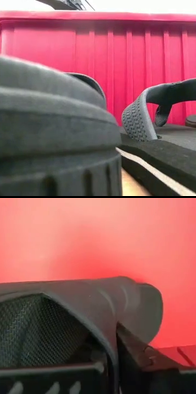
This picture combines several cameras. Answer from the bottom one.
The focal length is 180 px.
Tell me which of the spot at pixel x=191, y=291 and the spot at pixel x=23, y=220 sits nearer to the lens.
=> The spot at pixel x=23, y=220.
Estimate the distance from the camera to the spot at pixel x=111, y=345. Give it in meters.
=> Around 0.076 m.
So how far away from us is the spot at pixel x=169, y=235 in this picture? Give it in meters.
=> Around 0.211 m.
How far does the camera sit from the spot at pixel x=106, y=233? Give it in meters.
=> Around 0.205 m.
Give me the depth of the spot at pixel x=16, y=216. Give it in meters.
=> Around 0.192 m.
